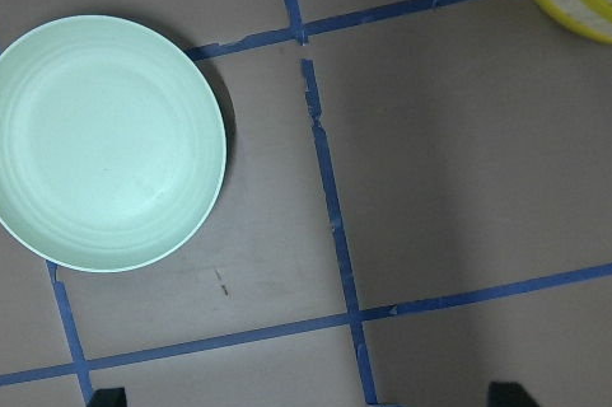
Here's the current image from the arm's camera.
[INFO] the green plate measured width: 19.9 cm
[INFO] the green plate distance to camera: 47.7 cm
